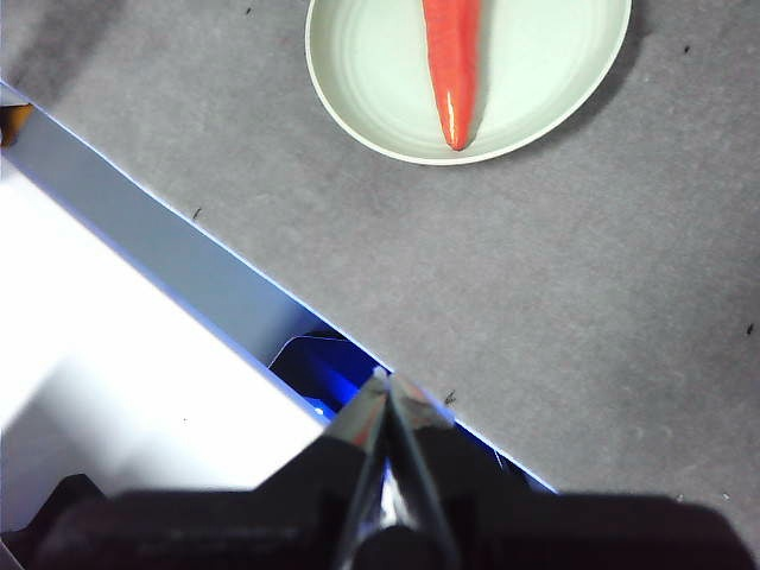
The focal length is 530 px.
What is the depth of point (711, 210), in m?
0.295
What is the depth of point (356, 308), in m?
0.337
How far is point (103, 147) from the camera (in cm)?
40.8
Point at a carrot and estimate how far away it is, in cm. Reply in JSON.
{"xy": [449, 18], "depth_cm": 32.0}
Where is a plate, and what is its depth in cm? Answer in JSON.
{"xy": [548, 50], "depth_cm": 33.2}
